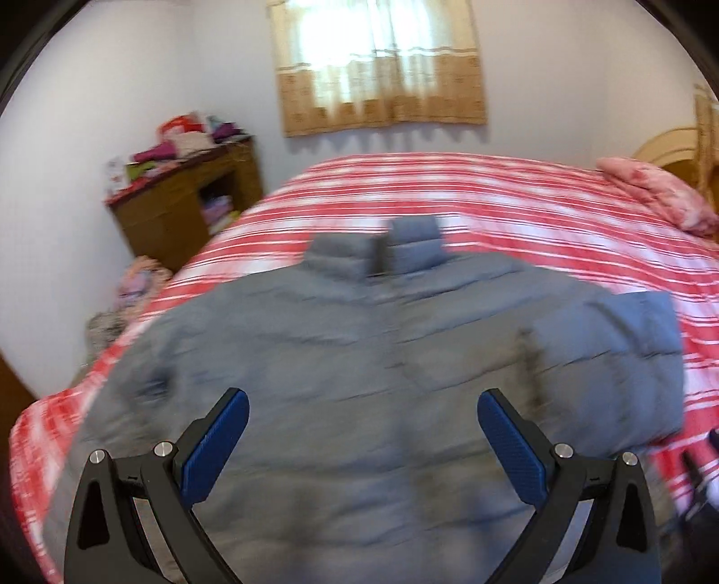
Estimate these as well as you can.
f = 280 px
Depth comparison between the spot at pixel (366, 421) and the spot at pixel (535, 269): which is farther?
Answer: The spot at pixel (535, 269)
Work out how far the spot at pixel (219, 453) is from the camera's viewpoint.
Answer: ~8 centimetres
Which sits in front relative to the camera, the spot at pixel (194, 231) or the spot at pixel (257, 398)?
Answer: The spot at pixel (257, 398)
The spot at pixel (219, 453) to the spot at pixel (307, 100), how far?
Answer: ~219 centimetres
How far is it from the spot at pixel (194, 231) over to the spot at pixel (535, 269)?
Answer: ~174 centimetres
Could you estimate how far the spot at pixel (307, 100) is from the camera?
Answer: ~157 centimetres
